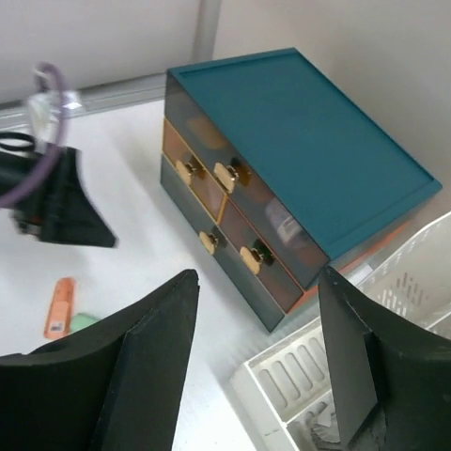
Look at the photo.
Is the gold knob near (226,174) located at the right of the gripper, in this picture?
No.

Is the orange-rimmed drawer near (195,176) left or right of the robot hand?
left

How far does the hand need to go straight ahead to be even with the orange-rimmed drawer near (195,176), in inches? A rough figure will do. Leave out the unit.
13

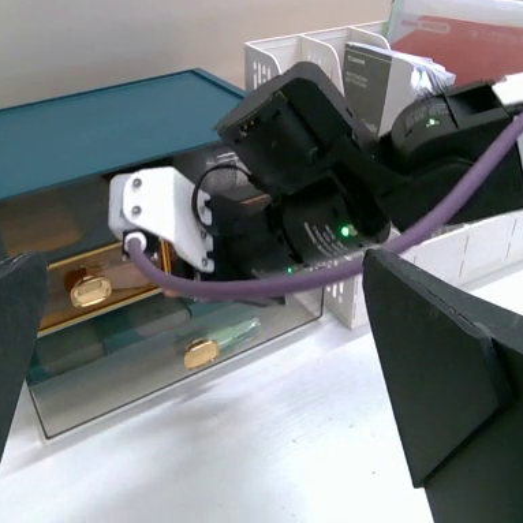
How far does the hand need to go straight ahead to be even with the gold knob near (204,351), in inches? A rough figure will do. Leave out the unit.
5

